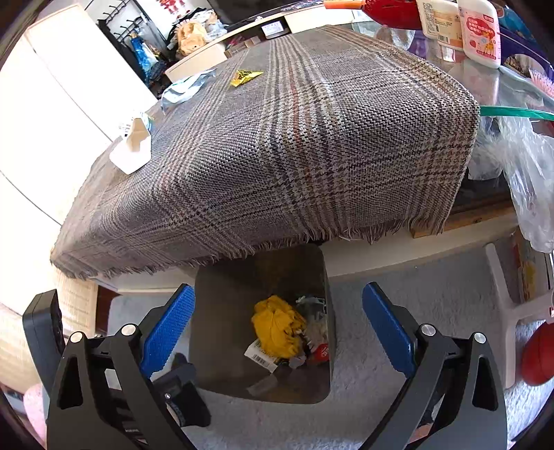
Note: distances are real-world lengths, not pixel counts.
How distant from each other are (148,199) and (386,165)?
20.9 centimetres

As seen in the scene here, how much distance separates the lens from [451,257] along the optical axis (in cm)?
35.0

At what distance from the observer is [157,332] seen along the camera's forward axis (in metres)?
0.068

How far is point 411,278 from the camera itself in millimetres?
374

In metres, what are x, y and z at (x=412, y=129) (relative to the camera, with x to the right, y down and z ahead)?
(0.091, -0.066, 0.110)

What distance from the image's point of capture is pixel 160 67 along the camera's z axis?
4.382 feet

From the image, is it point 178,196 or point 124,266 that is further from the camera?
point 124,266

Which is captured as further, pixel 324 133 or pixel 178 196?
pixel 178 196

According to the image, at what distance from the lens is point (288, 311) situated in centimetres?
36.2

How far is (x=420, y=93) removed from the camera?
104 millimetres

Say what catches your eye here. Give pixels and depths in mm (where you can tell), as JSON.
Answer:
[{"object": "dark grey trash bin", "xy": [221, 332]}, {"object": "plaid cloth", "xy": [294, 145], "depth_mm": 132}, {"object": "crumpled clear wrapper", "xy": [183, 90]}, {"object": "red-capped can", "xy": [321, 351], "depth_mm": 336}, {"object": "small yellow wrapper", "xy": [244, 77], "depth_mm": 227}, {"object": "crumpled yellow wrapper", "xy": [277, 327], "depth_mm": 342}]

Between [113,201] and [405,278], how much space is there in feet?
1.747

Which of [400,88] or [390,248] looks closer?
[400,88]

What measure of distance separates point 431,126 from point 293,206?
133mm

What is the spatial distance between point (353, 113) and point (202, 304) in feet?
1.042

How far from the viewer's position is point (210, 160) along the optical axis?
151 mm

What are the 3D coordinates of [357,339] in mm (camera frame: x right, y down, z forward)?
(163, 225, 365)

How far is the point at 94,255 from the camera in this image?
0.291m
